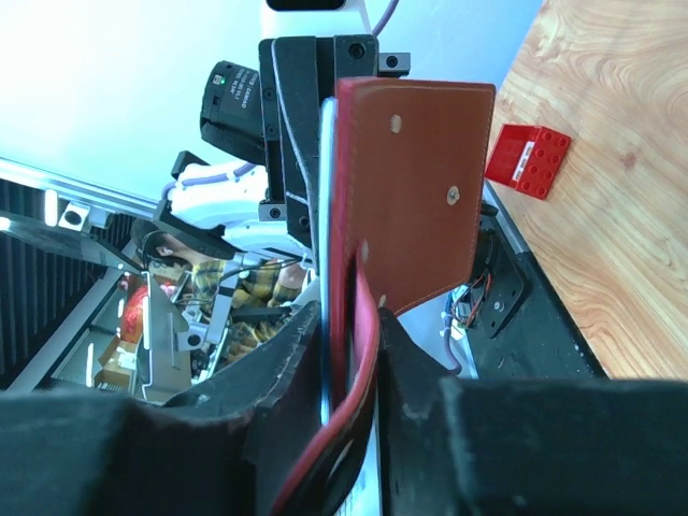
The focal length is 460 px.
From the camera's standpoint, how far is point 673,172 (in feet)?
0.955

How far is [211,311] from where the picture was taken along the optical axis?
3.087 ft

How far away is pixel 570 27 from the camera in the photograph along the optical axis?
0.486 meters

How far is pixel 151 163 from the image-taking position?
79.8cm

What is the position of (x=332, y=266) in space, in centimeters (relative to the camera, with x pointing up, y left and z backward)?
(-0.2, 0.3, -12.4)

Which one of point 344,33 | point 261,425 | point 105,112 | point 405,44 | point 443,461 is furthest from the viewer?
point 105,112

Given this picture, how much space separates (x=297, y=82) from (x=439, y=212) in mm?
109

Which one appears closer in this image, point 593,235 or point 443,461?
point 443,461

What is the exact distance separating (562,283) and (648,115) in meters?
0.143

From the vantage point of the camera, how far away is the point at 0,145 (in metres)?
0.797

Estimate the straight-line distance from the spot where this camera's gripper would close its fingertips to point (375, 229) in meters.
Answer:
0.030

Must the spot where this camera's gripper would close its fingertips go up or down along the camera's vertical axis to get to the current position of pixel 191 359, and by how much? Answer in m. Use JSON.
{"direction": "down", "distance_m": 0.187}

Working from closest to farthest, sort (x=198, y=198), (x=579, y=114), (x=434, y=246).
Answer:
(x=434, y=246) → (x=579, y=114) → (x=198, y=198)

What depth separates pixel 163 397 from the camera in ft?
2.480

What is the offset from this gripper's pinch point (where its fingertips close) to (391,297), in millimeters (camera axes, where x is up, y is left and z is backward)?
(4, -14, -1)

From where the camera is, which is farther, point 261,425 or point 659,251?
point 659,251

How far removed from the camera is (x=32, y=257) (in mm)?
3747

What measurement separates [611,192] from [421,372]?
1.090 feet

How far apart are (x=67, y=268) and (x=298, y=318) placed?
4.720 meters

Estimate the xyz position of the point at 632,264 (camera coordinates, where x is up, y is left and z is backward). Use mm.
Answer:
(-5, -198, -305)

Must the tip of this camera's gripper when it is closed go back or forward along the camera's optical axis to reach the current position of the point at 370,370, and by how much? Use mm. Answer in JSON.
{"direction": "back", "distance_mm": 53}

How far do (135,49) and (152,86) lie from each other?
0.178ft

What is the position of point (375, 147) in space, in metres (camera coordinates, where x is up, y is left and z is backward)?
(0.031, -0.009, -0.127)

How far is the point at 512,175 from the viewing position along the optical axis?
1.516 ft

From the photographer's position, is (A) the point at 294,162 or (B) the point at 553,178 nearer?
(A) the point at 294,162

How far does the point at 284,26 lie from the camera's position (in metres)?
0.241

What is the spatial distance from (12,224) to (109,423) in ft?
2.855
